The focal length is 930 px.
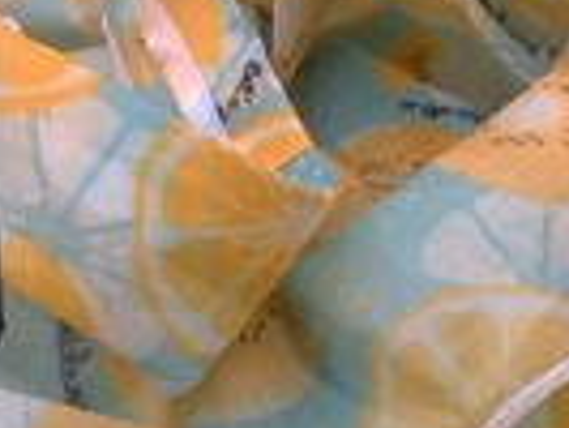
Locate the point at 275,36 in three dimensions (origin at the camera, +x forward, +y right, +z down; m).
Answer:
(0.227, -0.002, -0.044)

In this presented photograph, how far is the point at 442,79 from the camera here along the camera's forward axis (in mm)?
247

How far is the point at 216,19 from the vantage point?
196 mm

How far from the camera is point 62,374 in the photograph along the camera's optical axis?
0.581 feet

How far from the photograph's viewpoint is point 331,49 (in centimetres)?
25.0

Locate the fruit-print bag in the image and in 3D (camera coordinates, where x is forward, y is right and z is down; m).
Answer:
(374,130), at (0.245, 0.023, -0.022)

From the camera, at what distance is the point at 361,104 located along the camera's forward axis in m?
0.249

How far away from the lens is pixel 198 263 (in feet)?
0.528

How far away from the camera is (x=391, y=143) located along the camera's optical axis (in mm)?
242

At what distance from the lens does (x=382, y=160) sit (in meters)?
0.239
